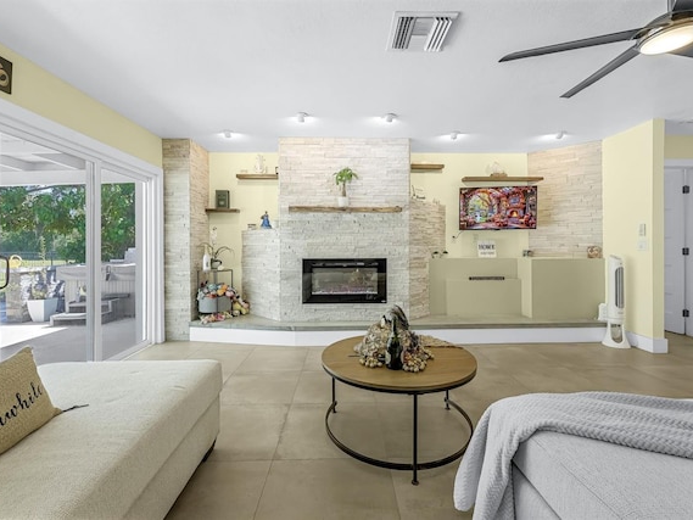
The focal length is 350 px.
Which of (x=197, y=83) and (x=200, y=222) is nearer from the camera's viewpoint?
(x=197, y=83)

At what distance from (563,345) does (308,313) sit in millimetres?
3120

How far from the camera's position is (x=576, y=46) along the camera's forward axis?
178 centimetres

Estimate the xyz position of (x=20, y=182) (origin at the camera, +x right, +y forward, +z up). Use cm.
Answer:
(-244, 264, 58)

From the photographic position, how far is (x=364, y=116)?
143 inches

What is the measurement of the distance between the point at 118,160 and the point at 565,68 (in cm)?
416

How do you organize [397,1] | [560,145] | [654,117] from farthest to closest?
[560,145] > [654,117] > [397,1]

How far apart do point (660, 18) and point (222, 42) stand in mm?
2471

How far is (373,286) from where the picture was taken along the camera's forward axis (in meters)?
4.48

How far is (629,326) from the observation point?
412 cm

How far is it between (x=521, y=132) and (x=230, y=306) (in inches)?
167

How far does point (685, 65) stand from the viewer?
104 inches

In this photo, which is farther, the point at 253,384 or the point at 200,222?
the point at 200,222

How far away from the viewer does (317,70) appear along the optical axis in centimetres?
270

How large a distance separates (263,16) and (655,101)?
12.1 feet

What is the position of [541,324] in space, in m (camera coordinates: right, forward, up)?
(2.39, 4.20, -0.79)

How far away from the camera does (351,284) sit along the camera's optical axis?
4492 millimetres

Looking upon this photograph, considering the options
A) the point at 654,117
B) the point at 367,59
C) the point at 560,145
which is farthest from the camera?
the point at 560,145

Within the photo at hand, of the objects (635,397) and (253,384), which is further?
(253,384)

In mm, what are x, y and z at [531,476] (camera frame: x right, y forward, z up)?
(581, 1075, -680)

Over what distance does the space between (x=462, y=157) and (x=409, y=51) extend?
2945 millimetres

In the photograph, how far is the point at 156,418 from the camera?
1364 mm

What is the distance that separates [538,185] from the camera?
16.3ft
